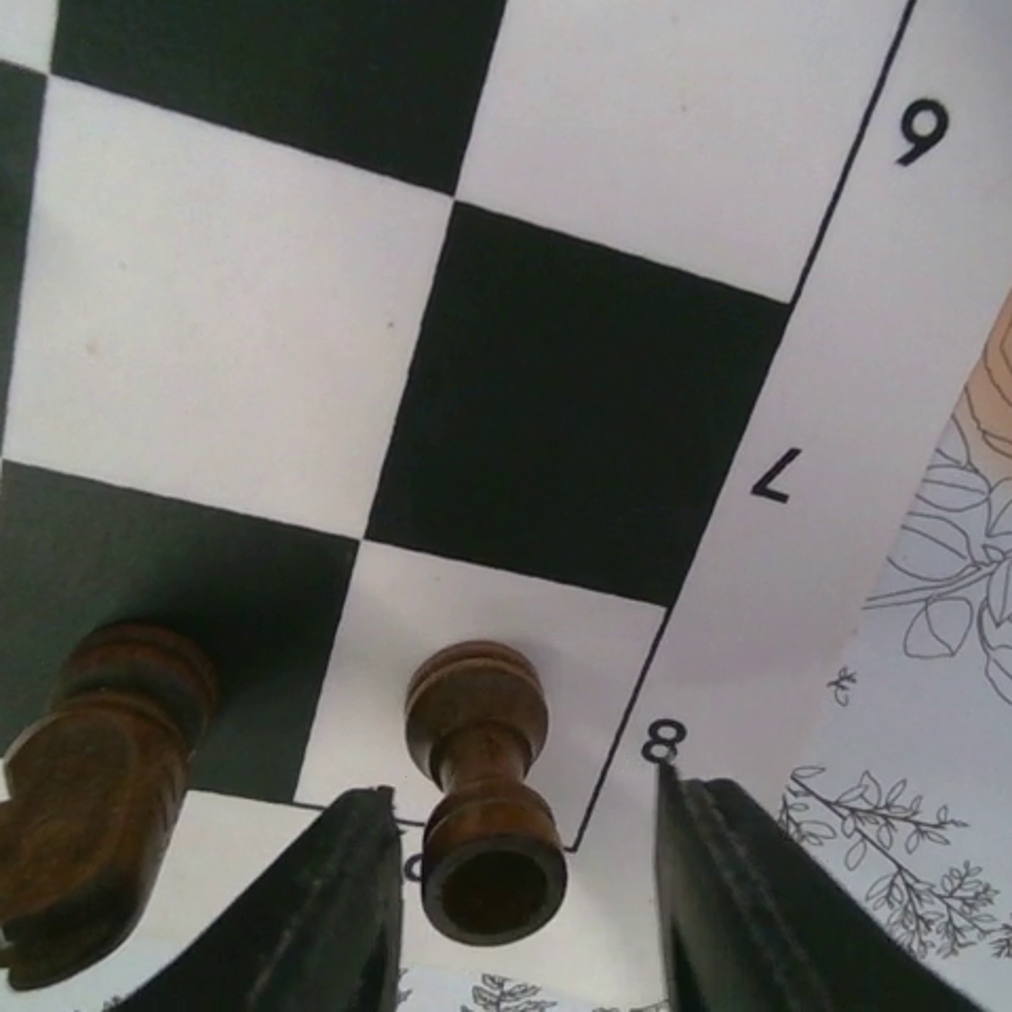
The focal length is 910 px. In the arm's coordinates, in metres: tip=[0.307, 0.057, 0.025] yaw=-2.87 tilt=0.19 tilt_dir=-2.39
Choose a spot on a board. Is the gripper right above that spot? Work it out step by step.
Board: at (391, 332)
Where the gripper would land: (547, 836)
Error right in the picture ≈ -0.013 m
Error up in the picture ≈ 0.050 m
Picture right, in the arm's axes = (cos(yaw), sin(yaw)) = (cos(-2.87), sin(-2.87)) = (-0.963, -0.268)
Picture up, in the arm's axes = (-sin(yaw), cos(yaw)) = (0.268, -0.963)
Move = error right × picture right + error up × picture up = -0.013 × (-0.963, -0.268) + 0.050 × (0.268, -0.963) = (0.026, -0.045) m
Goal = tip + move = (0.307, 0.057) + (0.026, -0.045) = (0.333, 0.012) m
Distance to move = √(0.026² + (-0.045)²) = 0.052 m
Lined up (within 0.02 m)? 0.052 ≥ 0.02, so no
